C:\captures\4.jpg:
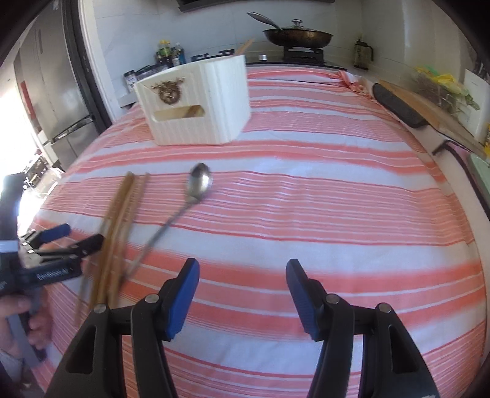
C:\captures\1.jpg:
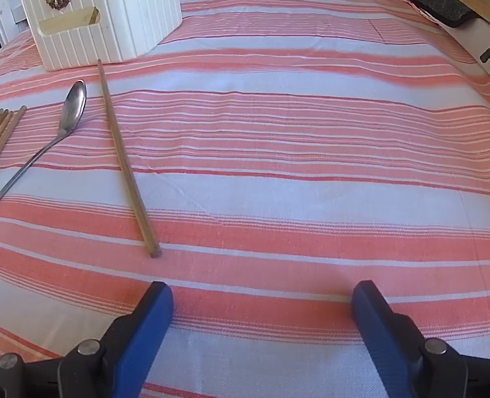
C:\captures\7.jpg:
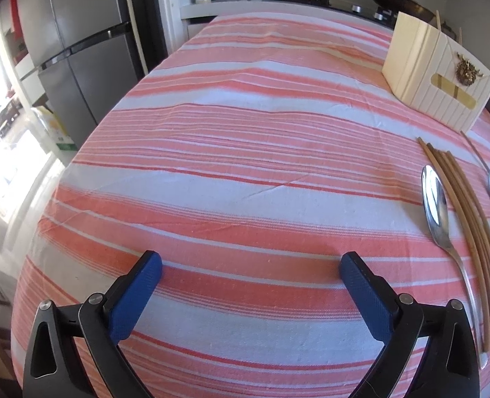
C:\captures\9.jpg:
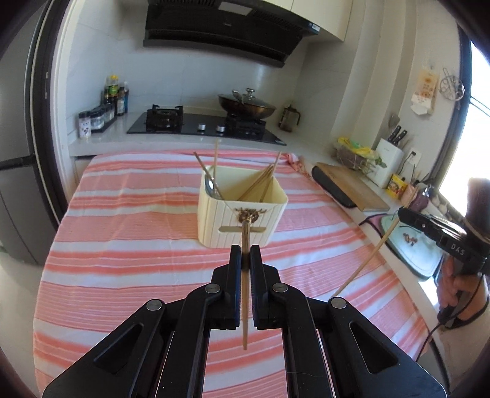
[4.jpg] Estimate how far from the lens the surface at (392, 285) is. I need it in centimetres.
10.8

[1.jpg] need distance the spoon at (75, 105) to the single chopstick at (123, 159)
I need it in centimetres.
7.0

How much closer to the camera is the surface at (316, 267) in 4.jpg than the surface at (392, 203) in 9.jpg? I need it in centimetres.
57.7

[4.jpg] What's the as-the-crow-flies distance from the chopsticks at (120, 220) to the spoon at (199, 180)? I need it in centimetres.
10.9

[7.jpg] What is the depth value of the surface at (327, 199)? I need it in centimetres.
12.7

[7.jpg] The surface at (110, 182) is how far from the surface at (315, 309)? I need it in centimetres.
16.1

